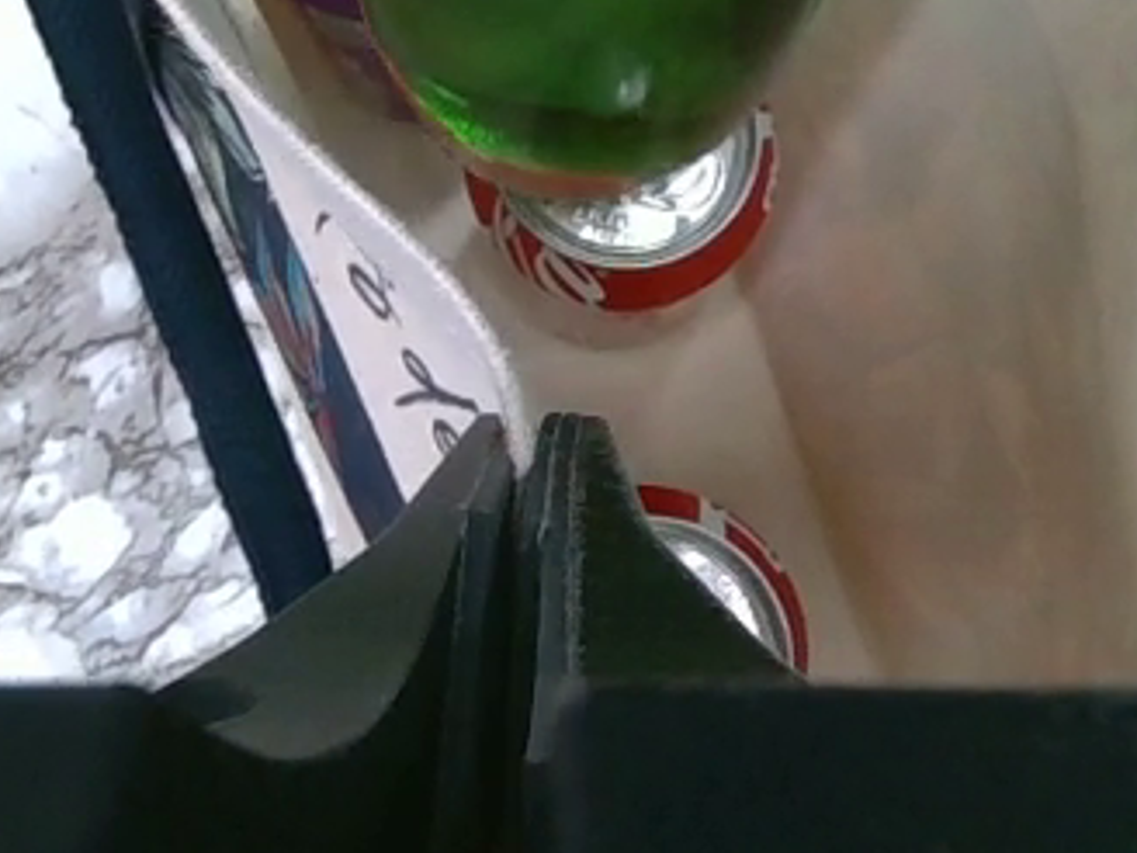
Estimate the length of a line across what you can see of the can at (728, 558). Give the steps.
True size ~ 4.1 cm
Opposite edges: (657, 487), (806, 637)
Apparent size = sqrt((806 - 657)**2 + (637 - 487)**2) = 211 px
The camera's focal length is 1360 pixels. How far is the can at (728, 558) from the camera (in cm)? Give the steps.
Distance = focal length * true size / apparent size = 1360 * 4.1 / 211 = 26.4 cm
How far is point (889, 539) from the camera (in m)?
0.351
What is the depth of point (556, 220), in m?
0.268
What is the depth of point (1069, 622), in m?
0.292
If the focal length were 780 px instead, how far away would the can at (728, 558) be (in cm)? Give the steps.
Distance = focal length * true size / apparent size = 780 * 4.1 / 211 = 15.2 cm
